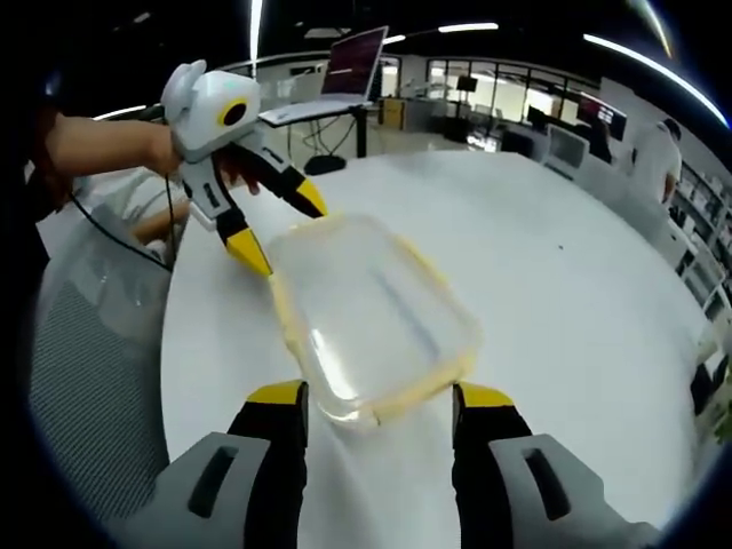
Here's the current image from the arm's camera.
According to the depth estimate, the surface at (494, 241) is 321 millimeters from the camera.
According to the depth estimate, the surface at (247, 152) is 179 millimeters from the camera.
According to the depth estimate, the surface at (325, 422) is 156 millimeters from the camera.
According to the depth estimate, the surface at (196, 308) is 227 millimeters from the camera.
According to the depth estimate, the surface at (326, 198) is 405 millimeters from the camera.
